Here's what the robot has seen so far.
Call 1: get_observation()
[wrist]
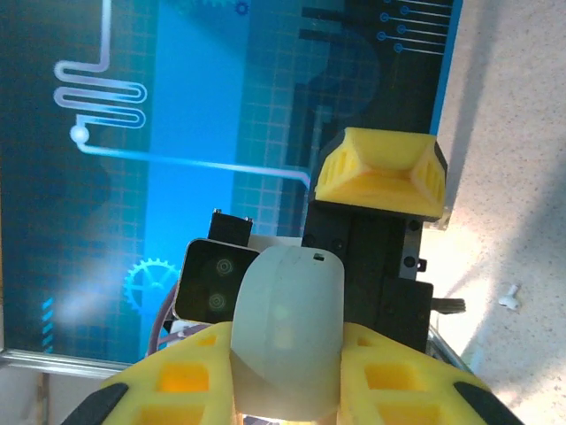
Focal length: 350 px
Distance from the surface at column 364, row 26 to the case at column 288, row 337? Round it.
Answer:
Approximately 0.78 m
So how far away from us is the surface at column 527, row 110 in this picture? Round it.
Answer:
Approximately 0.43 m
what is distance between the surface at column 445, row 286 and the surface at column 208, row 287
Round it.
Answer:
Approximately 0.51 m
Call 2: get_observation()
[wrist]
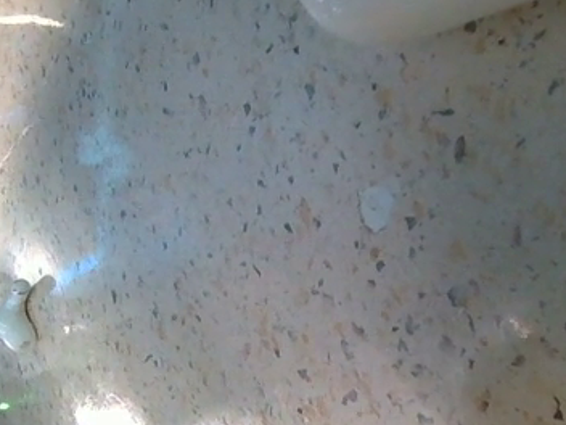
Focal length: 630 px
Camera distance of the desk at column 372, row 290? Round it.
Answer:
Approximately 0.11 m
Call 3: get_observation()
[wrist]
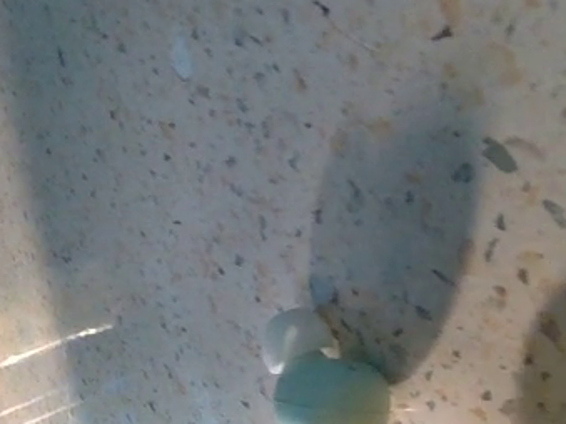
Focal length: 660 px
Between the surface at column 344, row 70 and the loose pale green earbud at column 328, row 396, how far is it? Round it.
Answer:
Approximately 0.05 m
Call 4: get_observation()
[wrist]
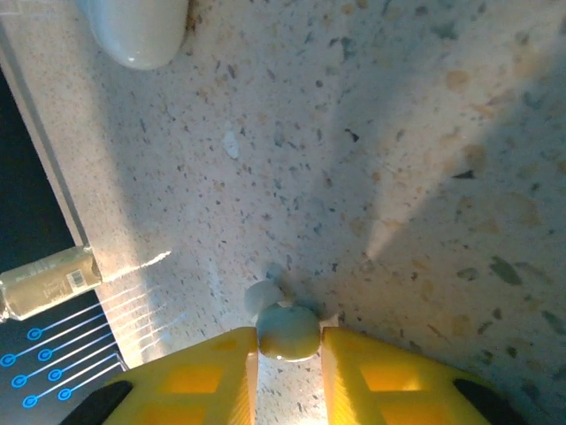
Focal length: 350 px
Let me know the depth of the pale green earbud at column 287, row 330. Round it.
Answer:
Approximately 0.09 m
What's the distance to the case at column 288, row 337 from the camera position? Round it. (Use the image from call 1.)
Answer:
Approximately 0.08 m
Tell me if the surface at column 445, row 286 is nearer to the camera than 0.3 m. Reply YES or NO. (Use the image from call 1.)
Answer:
NO
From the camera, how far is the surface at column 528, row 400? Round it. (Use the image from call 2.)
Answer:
Approximately 0.08 m
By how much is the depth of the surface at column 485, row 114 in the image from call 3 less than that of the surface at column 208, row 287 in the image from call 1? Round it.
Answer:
0.10 m
